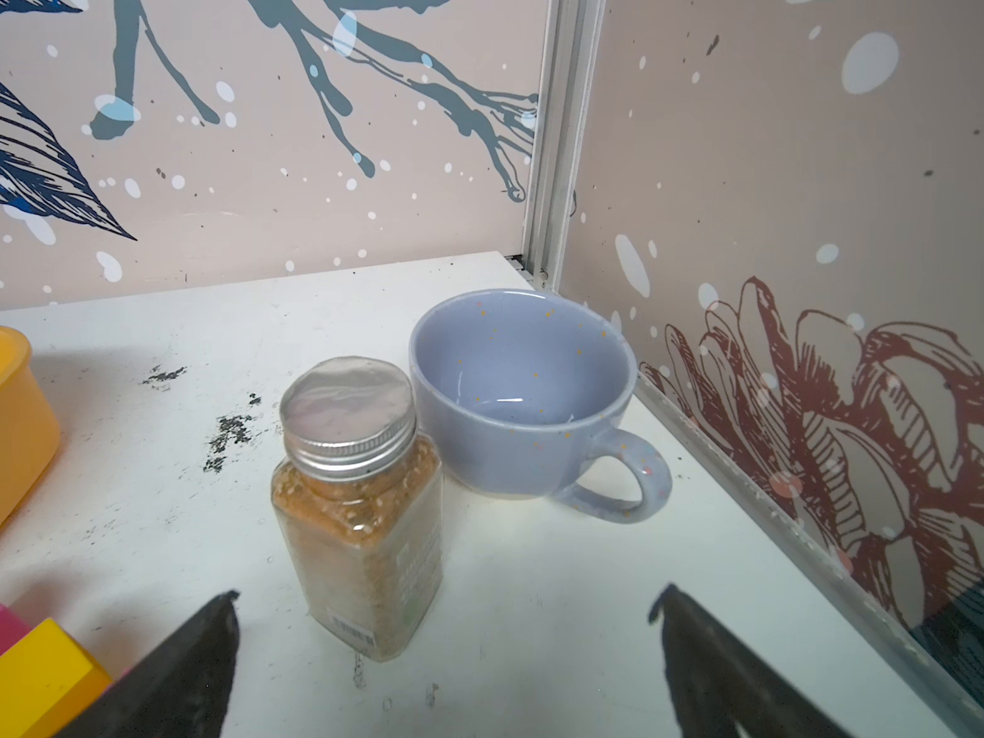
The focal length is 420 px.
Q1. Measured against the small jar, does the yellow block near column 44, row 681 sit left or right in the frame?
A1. Left

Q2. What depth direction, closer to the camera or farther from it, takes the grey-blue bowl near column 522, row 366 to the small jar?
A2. Closer

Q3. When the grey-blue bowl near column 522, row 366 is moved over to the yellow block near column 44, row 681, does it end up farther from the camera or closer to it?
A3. Closer

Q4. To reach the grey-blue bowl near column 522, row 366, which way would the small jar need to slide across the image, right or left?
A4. Right

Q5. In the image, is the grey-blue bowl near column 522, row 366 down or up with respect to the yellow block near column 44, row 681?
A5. Up

